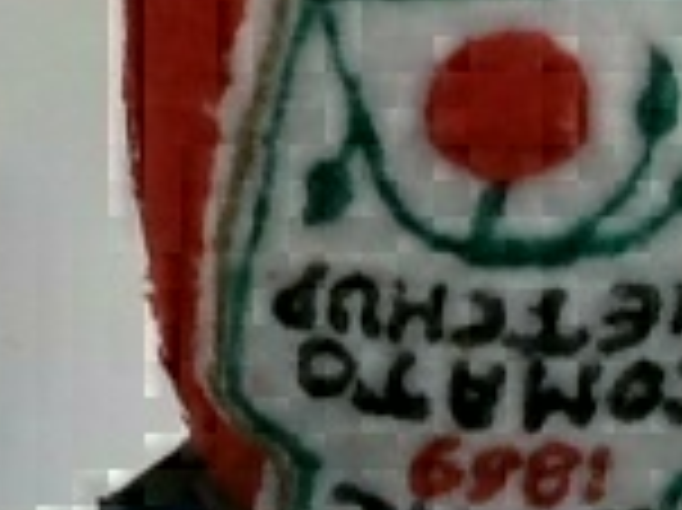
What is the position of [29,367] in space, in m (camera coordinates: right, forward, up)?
(-0.105, 0.462, -0.038)

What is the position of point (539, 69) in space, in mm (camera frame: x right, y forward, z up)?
(19, 140, 18)

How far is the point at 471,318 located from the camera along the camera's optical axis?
14.3 cm

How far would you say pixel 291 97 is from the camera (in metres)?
0.14

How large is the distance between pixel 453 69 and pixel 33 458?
0.35 meters

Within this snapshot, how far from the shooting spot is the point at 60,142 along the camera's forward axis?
1.530ft

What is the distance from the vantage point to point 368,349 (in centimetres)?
14.3

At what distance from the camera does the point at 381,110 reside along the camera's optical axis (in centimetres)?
13.9

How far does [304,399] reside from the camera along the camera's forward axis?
14.3cm

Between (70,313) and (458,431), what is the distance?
335mm

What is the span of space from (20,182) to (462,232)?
0.35 meters

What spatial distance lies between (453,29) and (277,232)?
0.03 m

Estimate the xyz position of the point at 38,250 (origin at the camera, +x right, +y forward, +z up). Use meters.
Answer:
(-0.102, 0.464, 0.001)

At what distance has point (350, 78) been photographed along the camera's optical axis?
138mm

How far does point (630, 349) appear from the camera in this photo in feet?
0.48

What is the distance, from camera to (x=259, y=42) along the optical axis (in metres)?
0.14

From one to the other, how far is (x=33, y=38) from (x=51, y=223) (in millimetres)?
64
